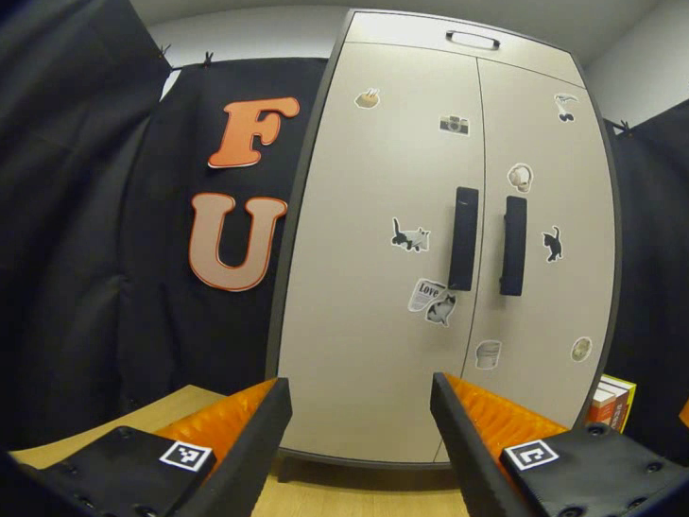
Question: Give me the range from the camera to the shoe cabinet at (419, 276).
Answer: Roughly 15in

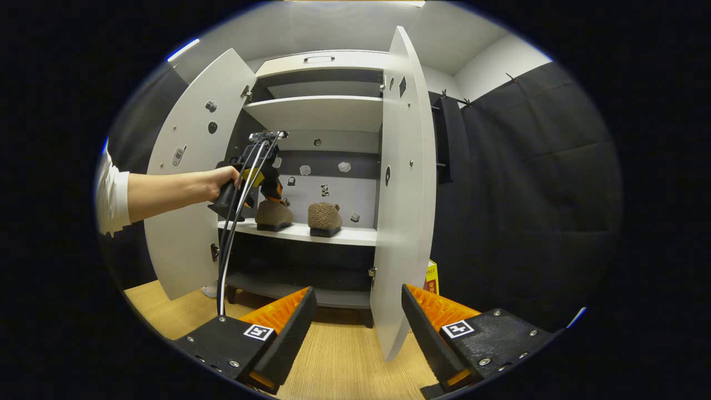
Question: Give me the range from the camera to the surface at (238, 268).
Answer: Roughly 22in

